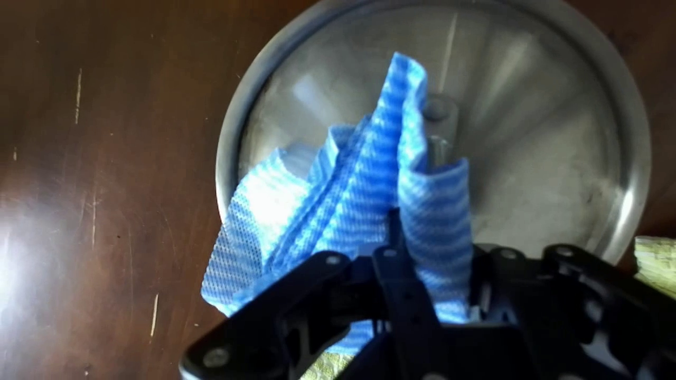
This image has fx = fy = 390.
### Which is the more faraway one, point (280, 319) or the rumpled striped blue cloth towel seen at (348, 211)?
the rumpled striped blue cloth towel seen at (348, 211)

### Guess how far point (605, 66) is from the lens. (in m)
0.164 m

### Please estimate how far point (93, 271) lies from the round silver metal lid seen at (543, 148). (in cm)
32.3 cm

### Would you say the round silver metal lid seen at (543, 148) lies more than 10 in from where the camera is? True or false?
false

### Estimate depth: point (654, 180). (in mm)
282 mm

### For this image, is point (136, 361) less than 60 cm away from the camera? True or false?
true

